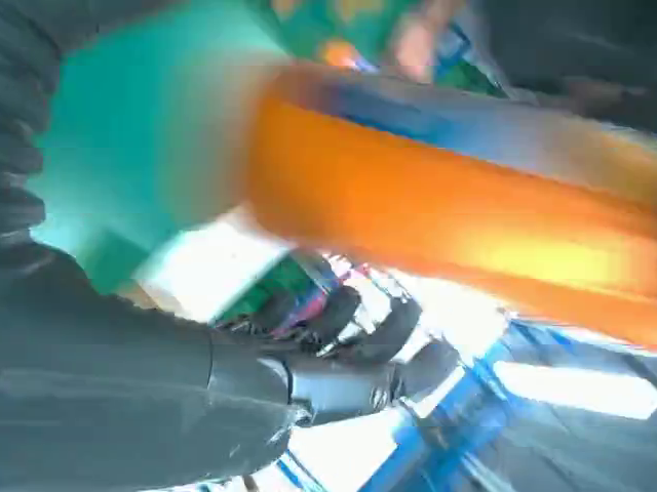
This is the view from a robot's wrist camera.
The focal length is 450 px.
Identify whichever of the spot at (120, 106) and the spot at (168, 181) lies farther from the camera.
the spot at (168, 181)
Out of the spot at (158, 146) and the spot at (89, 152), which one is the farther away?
the spot at (158, 146)
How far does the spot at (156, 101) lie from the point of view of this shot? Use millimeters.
approximately 486 mm
